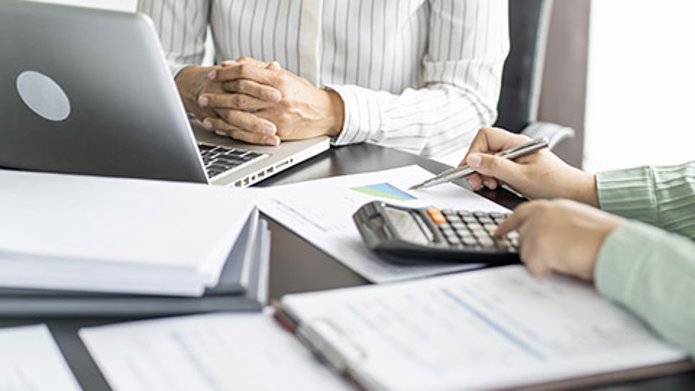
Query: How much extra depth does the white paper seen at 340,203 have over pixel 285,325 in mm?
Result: 260
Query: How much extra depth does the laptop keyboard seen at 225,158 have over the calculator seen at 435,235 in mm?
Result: 251
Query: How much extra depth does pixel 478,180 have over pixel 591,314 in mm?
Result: 337
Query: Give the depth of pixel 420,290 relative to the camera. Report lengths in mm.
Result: 899
